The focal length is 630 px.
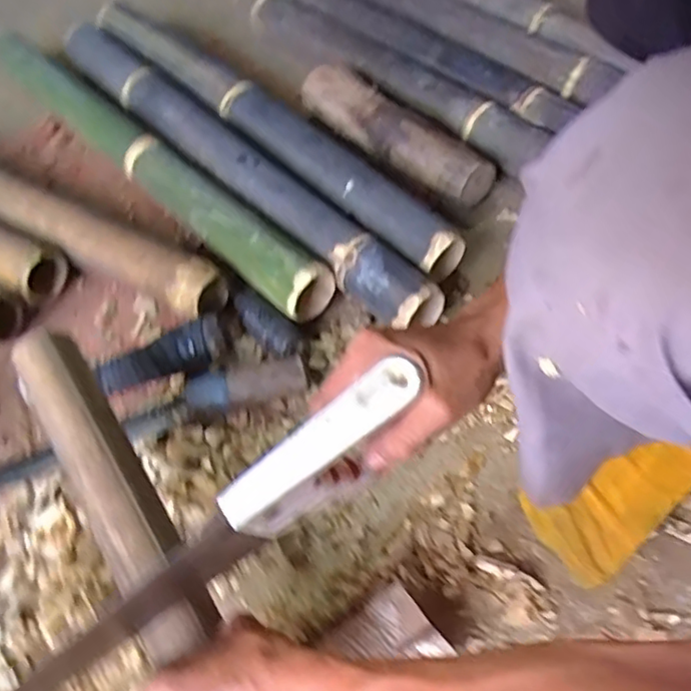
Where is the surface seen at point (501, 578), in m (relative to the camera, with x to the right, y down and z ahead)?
(0.118, 0.177, 0.481)

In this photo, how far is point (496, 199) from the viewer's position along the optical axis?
0.68 metres

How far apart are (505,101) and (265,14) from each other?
0.35 m

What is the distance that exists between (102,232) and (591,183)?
1.735ft

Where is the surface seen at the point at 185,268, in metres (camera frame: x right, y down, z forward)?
(-0.146, -0.070, 0.579)

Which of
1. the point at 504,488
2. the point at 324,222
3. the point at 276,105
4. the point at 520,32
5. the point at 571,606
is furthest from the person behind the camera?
the point at 520,32

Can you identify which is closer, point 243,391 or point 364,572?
point 364,572

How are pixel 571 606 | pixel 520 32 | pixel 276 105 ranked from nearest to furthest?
pixel 571 606
pixel 276 105
pixel 520 32

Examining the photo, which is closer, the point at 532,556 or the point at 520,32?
the point at 532,556

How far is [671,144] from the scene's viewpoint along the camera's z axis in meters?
0.16

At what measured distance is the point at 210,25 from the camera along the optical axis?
848 mm

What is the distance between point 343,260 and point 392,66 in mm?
287

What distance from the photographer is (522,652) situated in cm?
26.3

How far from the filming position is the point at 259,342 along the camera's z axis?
22.98 inches

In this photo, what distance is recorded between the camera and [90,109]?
2.390 ft

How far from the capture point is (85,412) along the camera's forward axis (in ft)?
1.49

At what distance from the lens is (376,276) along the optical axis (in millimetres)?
572

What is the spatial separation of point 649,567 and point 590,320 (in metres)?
0.38

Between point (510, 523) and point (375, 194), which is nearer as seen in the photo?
point (510, 523)

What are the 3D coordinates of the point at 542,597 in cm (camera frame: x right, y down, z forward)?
(14.7, 18.8, 47.2)

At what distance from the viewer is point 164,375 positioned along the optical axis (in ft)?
1.90

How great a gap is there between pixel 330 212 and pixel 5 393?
13.87 inches

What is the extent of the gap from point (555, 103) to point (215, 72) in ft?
1.28
